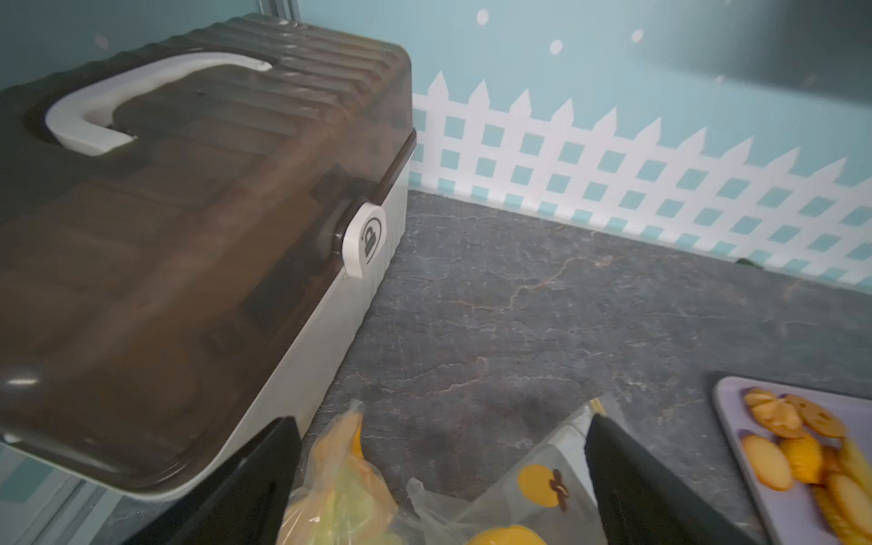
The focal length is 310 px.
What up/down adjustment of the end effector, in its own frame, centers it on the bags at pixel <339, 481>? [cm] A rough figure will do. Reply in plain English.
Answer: Move the gripper 12 cm down.
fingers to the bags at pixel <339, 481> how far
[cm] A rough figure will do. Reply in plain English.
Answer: 15 cm, roughly.
